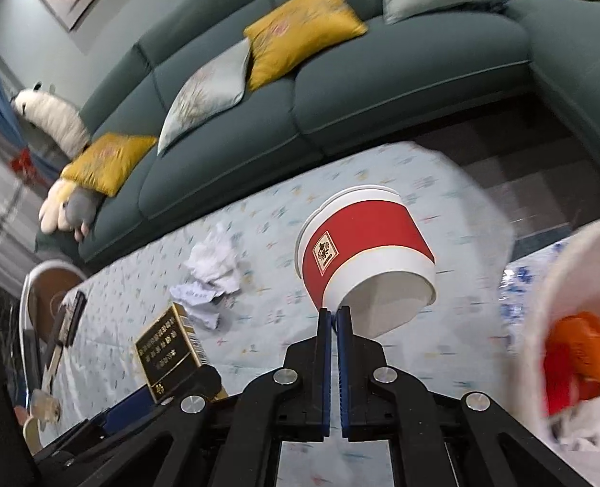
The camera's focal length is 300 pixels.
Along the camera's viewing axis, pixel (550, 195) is 595 mm out.
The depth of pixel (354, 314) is 135 mm.
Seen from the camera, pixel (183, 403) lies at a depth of 70 mm.
